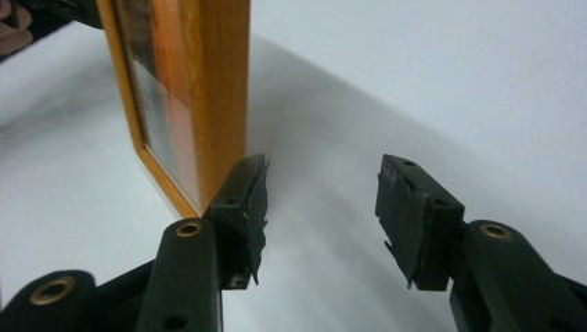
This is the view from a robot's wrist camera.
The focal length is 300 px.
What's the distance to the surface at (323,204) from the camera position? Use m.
0.18 m
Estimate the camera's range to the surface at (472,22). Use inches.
9 in
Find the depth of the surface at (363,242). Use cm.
17 cm
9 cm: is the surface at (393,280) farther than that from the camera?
yes
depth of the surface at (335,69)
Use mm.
248 mm
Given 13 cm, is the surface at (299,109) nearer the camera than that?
no
